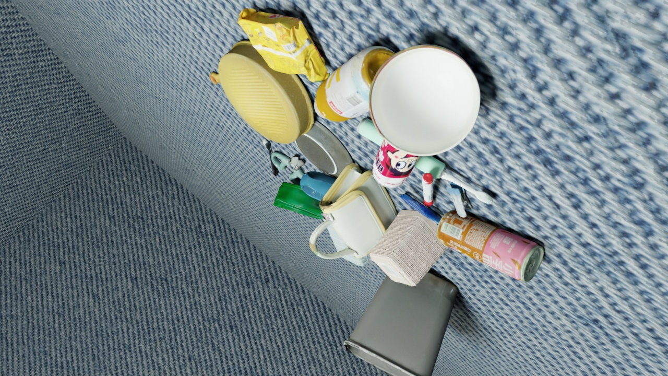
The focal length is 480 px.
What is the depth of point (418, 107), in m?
0.485
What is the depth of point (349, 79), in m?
0.593
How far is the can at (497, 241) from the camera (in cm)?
70.8
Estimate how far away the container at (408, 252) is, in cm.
87.7
